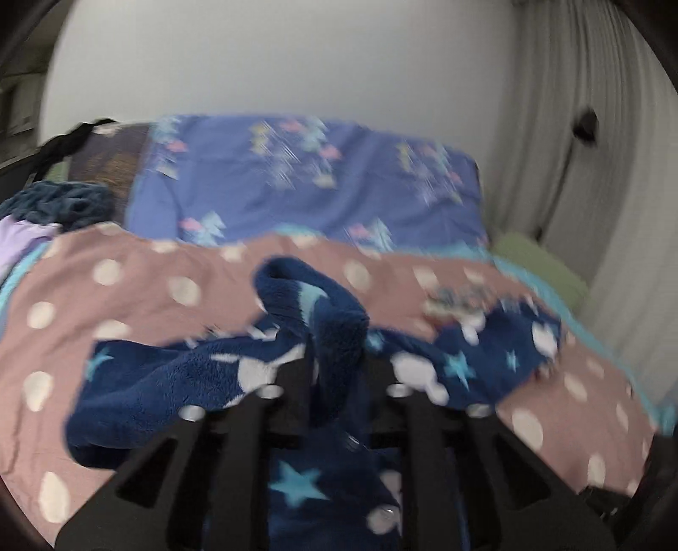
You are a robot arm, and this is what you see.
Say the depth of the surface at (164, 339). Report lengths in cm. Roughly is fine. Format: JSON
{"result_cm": 34}

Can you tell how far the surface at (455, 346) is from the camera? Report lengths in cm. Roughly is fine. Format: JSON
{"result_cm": 36}

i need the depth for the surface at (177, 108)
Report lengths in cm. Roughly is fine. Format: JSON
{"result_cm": 76}

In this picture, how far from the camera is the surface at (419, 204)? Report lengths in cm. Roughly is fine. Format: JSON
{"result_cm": 101}

